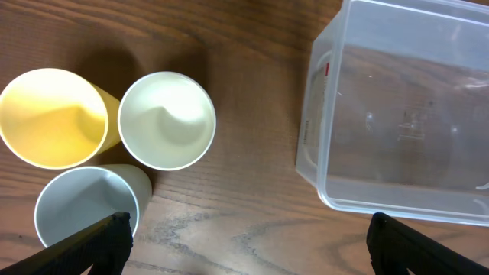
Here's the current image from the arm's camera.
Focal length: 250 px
I need to move sideways to line up with the white cup located at x=94, y=191, and the move is 15.7 cm to the left.
Right now, the container located at x=393, y=148 is 28.6 cm from the gripper tips.
The side-to-side move that centers the gripper on the yellow cup located at x=58, y=111 is 18.0 cm to the left.
The gripper's remaining advance to be level with the white cup located at x=94, y=191 is 13.3 cm.
The fingertips would draw even with the yellow cup located at x=58, y=111 after a forward move of 15.1 cm.
